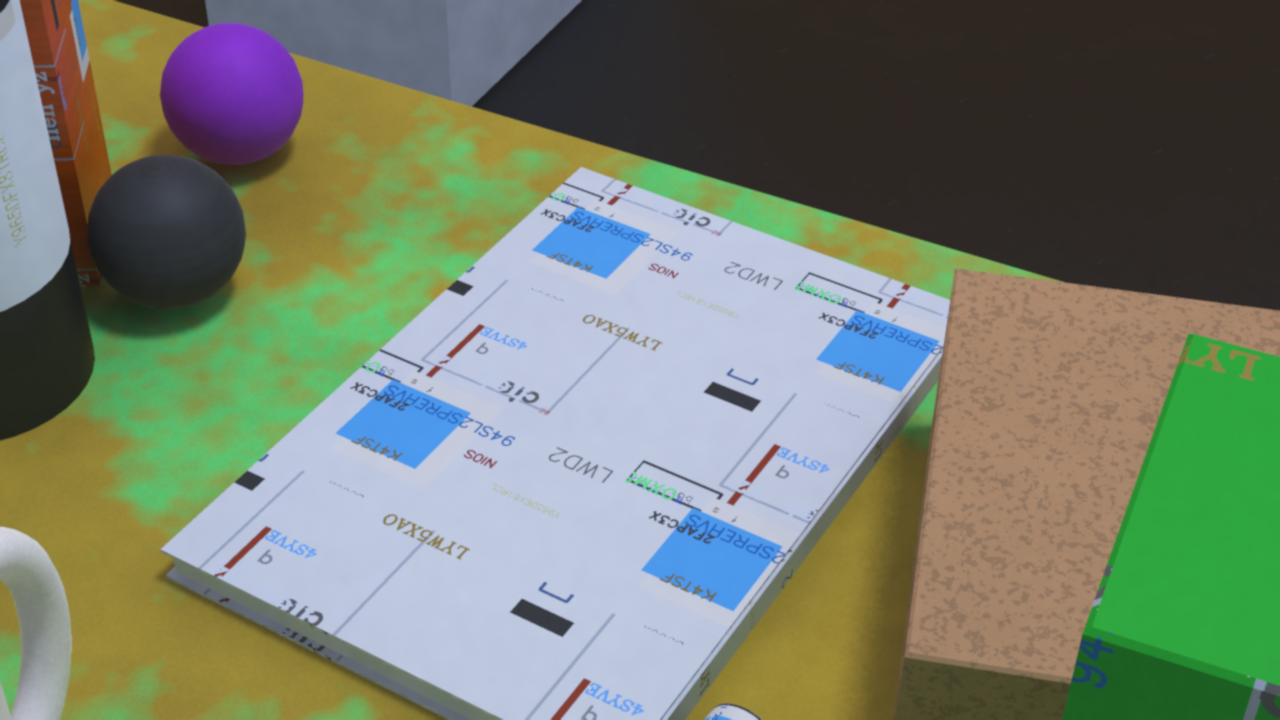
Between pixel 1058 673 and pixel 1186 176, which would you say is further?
pixel 1186 176

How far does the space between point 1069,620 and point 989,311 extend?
0.326ft

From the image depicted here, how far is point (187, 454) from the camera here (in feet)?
1.677

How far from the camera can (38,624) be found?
1.310 ft

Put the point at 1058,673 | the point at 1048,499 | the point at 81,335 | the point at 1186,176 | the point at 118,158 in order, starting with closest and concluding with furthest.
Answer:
the point at 1058,673 < the point at 1048,499 < the point at 81,335 < the point at 118,158 < the point at 1186,176

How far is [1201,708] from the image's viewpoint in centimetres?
22.9

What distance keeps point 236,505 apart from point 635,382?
0.108m

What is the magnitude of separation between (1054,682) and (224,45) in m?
0.322

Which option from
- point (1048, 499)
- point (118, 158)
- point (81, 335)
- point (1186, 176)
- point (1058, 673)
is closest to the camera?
point (1058, 673)

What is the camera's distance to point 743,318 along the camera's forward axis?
541mm

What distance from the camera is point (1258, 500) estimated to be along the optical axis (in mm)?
245

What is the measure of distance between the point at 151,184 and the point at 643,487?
159mm

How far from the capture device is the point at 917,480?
0.508 m

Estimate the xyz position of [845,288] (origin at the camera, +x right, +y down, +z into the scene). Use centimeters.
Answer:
(5.7, -2.0, 55.2)

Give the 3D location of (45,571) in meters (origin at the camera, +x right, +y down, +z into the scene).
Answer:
(-0.118, 0.042, 0.391)

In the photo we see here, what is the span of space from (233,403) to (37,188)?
78mm

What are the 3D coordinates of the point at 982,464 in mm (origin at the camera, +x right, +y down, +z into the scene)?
(75, 23, 435)

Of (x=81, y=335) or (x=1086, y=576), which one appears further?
(x=81, y=335)

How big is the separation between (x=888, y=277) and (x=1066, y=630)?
19.1 centimetres

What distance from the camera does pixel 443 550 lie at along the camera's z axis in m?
0.473

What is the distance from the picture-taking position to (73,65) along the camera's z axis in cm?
53.8

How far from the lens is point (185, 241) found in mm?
529

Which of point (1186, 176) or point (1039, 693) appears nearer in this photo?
point (1039, 693)
